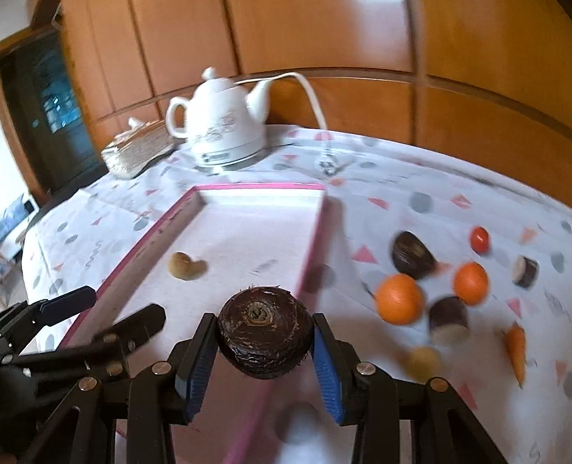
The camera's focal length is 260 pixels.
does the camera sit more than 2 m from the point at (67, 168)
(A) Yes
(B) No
A
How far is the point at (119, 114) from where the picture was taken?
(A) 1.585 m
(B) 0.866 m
B
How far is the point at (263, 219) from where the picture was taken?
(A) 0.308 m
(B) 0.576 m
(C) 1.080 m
A
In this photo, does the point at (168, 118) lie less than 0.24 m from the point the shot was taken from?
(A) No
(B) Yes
A
